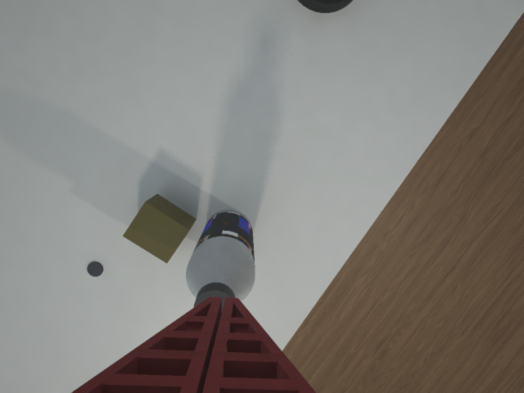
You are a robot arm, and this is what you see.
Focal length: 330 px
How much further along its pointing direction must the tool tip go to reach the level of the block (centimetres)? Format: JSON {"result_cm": 26.1}
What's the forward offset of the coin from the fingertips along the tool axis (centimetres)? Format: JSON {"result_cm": 30.8}
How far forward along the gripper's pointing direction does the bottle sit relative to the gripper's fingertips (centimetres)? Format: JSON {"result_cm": 16.2}
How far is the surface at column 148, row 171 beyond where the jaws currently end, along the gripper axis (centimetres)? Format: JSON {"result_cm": 31.0}
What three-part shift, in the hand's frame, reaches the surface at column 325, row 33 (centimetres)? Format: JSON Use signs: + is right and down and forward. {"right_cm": 9.4, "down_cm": -17.7, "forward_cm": 31.3}
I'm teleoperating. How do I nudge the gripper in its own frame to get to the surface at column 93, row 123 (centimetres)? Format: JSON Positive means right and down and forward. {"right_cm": -18.2, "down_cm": -7.5, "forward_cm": 30.8}
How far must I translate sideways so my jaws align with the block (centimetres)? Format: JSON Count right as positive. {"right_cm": -9.6}
